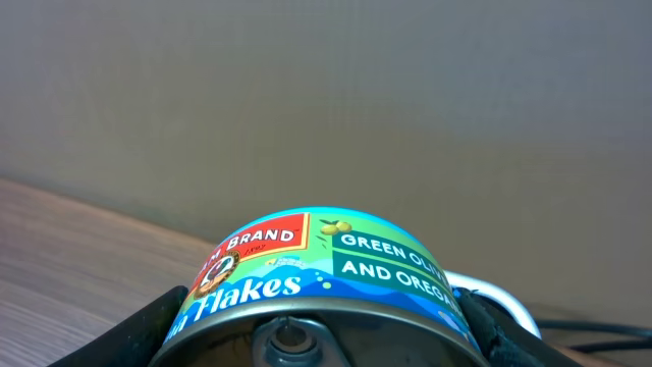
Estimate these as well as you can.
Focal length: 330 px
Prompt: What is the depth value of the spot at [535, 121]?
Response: 18.0 cm

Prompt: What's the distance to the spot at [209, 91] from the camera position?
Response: 25.2 cm

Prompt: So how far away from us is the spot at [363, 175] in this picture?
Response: 23.8 cm

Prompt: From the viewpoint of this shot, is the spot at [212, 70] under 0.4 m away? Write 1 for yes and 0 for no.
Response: 1

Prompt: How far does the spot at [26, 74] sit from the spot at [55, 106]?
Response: 3.7 cm

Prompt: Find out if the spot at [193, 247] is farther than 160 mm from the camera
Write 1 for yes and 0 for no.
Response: 1

